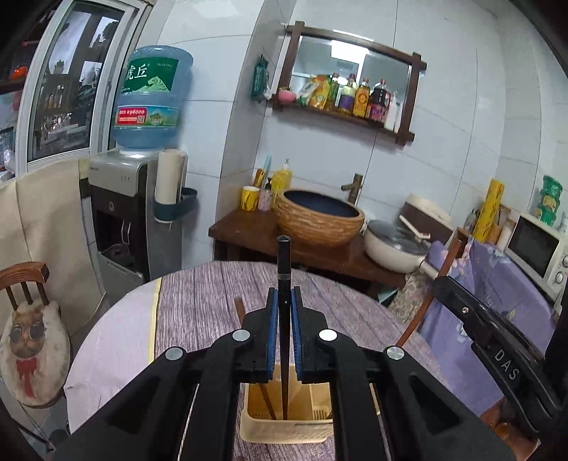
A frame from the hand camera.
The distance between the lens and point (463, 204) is 96.8 cm.
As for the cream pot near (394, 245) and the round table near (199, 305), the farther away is the cream pot.
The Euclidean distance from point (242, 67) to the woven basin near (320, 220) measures 63.2 cm.
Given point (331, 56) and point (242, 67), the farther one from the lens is point (331, 56).
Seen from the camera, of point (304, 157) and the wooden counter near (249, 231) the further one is point (304, 157).
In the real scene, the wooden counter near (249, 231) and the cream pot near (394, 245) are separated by 54.5 cm, point to point.
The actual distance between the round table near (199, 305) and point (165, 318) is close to 8.4 cm.
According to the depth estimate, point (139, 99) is 46.5 cm from the camera.
